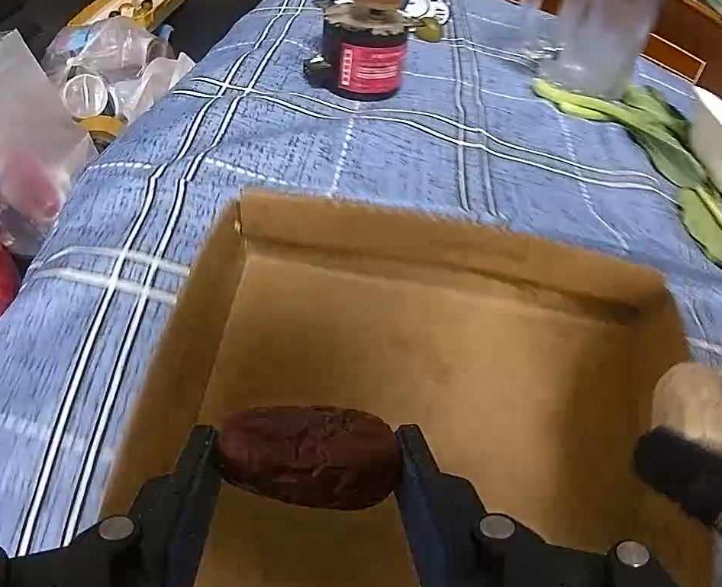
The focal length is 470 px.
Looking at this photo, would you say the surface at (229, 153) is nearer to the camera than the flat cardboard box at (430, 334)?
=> no
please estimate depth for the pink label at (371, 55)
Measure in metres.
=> 0.268 m
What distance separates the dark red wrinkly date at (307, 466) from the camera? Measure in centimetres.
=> 9.9 cm
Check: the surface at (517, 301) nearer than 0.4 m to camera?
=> yes
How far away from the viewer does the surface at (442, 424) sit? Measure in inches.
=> 6.8 in
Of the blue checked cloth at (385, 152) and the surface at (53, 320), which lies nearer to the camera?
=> the surface at (53, 320)
